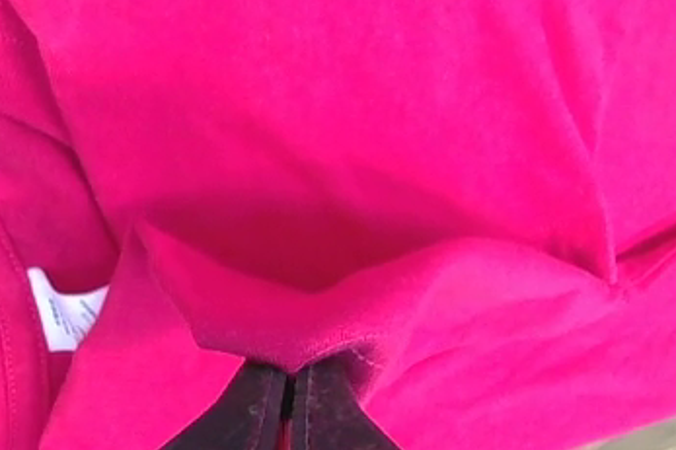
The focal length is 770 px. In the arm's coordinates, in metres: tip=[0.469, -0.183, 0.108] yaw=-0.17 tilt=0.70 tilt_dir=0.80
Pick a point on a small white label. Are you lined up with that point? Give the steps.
Small white label: pixel (69, 316)
Spot straight below the gripper: (198, 263)
Gap right in the image ≈ -0.034 m
Gap up in the image ≈ -0.015 m
Image right, in the arm's axes = (cos(yaw), sin(yaw)) = (cos(-0.17), sin(-0.17)) = (0.986, -0.169)
Image up, in the arm's axes = (-sin(yaw), cos(yaw)) = (0.169, 0.986)
Move = gap right · image right + gap up · image up = -0.034 · (0.986, -0.169) + (-0.015) · (0.169, 0.986) = (-0.036, -0.009) m
Target = tip + move = (0.469, -0.183) + (-0.036, -0.009) = (0.433, -0.192) m
Distance to move = √((-0.036)² + (-0.009)²) = 0.037 m
Lined up (within 0.02 m)? 0.037 ≥ 0.02, so no
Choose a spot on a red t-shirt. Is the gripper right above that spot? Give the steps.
Red t-shirt: pixel (530, 108)
Spot straight below the gripper: (198, 263)
Gap right in the image ≈ 0.116 m
Gap up in the image ≈ 0.033 m
Image right, in the arm's axes = (cos(yaw), sin(yaw)) = (cos(-0.17), sin(-0.17)) = (0.986, -0.169)
Image up, in the arm's axes = (-sin(yaw), cos(yaw)) = (0.169, 0.986)
Move = gap right · image right + gap up · image up = 0.116 · (0.986, -0.169) + 0.033 · (0.169, 0.986) = (0.120, 0.013) m
Target = tip + move = (0.469, -0.183) + (0.120, 0.013) = (0.589, -0.170) m
Distance to move = √(0.120² + 0.013²) = 0.121 m
Lined up (within 0.02 m)? 0.121 ≥ 0.02, so no
